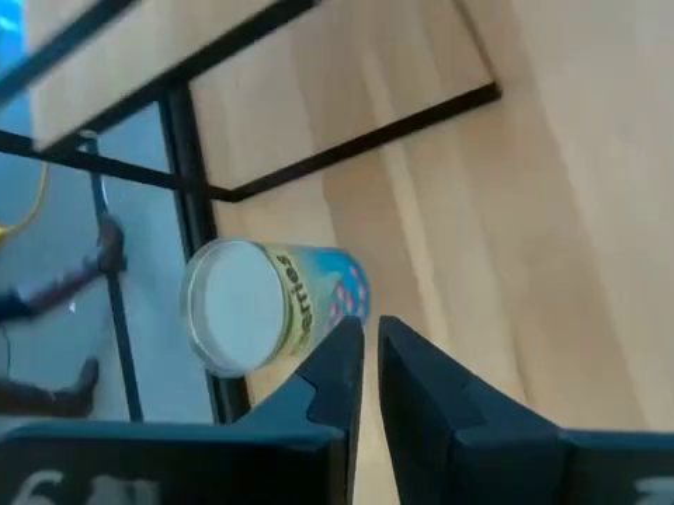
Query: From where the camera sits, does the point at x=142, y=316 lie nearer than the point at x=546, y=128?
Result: nope
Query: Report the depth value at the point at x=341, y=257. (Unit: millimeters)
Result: It's about 289 mm away.
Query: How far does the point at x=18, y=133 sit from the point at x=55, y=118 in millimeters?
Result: About 17 mm.
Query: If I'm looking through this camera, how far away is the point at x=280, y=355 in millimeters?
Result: About 220 mm from the camera.
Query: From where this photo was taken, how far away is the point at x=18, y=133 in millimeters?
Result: Estimated at 207 mm.
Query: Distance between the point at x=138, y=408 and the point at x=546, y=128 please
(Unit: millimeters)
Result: That's roughly 1704 mm.
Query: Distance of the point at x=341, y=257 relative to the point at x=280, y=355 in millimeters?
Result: roughly 89 mm
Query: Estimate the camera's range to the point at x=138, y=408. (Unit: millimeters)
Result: Close to 1599 mm.
